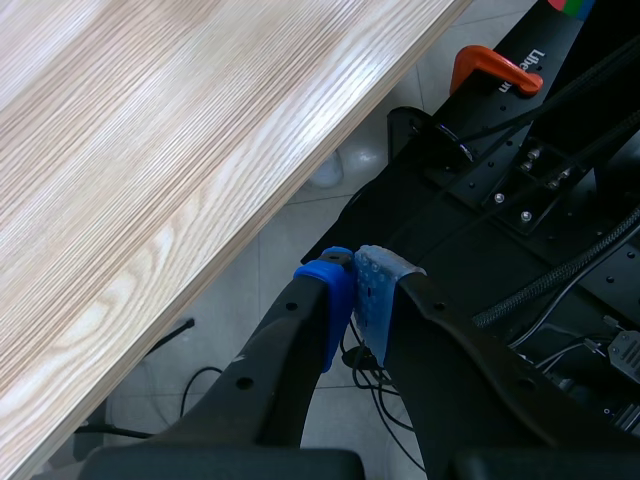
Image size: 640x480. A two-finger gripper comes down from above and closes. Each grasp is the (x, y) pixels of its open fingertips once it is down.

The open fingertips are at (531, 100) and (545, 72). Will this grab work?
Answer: No

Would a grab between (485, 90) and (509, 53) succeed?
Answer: Yes

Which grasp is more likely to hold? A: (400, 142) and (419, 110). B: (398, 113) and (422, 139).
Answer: A

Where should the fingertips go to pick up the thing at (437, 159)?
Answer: [[372, 130], [446, 114]]

